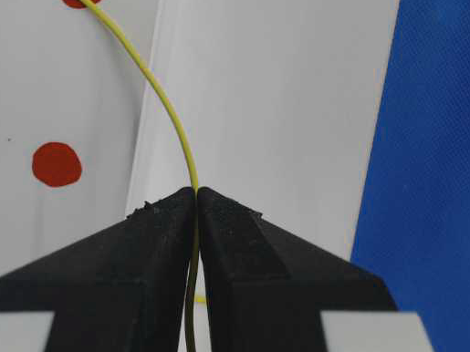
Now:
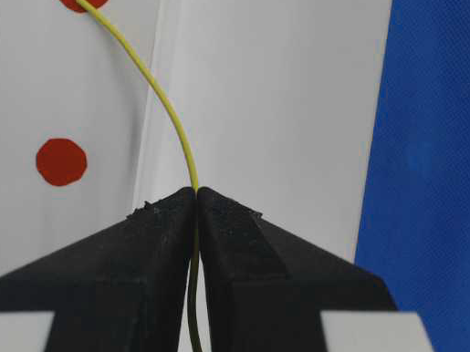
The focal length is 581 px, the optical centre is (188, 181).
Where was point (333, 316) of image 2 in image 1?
on the gripper
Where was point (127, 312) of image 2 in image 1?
on the gripper
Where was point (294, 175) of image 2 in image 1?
[315, 24]
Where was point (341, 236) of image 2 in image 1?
[360, 90]
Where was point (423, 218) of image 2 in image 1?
[443, 73]
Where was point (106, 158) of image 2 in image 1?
out of view
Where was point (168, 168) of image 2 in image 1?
[186, 11]
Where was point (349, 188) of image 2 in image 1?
[369, 40]
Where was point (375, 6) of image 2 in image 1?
out of view
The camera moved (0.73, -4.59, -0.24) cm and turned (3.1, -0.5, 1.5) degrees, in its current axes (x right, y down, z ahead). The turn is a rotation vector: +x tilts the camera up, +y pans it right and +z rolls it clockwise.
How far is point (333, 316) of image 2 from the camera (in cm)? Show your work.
In image 1: it moves with the camera, so can't triangulate
Depth by eye ≈ 7.0 cm
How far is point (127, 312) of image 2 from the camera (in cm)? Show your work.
In image 1: it moves with the camera, so can't triangulate
Depth by eye ≈ 7.0 cm
